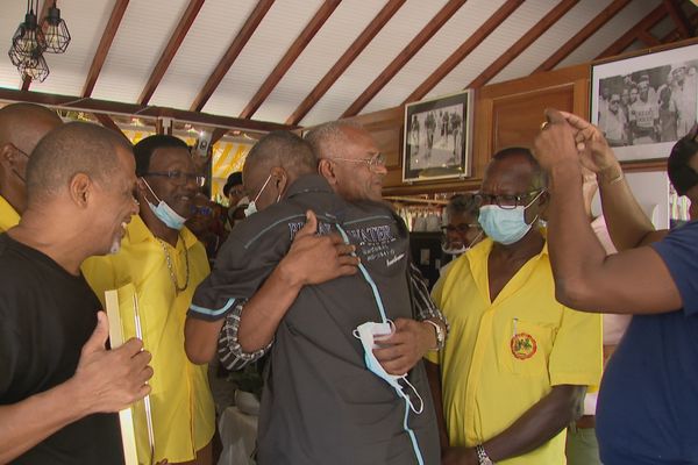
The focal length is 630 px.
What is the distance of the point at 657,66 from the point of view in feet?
10.3

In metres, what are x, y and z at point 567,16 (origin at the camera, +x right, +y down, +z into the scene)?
(2.96, -2.93, 8.62)

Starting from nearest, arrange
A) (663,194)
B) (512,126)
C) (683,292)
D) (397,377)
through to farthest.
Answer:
(683,292) → (397,377) → (663,194) → (512,126)

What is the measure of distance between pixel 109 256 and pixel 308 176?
77 centimetres

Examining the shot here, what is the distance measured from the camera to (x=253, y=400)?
2965 millimetres

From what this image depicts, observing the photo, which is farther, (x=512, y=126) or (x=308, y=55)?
(x=308, y=55)

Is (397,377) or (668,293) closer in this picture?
(668,293)

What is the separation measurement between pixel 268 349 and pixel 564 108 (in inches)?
104

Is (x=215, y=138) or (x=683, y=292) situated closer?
(x=683, y=292)

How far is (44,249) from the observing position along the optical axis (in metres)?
1.22

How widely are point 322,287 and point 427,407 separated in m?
0.43

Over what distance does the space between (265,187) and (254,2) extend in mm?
5933

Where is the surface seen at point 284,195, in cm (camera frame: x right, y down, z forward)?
(-16, -9, 161)

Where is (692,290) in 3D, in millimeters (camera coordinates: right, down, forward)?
(624, 104, 1151)

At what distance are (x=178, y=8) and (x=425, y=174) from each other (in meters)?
4.11

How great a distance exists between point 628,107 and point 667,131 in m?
0.22

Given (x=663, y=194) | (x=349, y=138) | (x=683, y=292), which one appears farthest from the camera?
(x=663, y=194)

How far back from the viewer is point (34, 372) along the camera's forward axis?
114 cm

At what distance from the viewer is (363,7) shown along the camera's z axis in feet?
24.4

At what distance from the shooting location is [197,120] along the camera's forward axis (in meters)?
8.28

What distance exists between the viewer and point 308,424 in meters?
1.41

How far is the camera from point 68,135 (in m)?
1.26

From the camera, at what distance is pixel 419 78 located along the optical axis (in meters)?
8.98
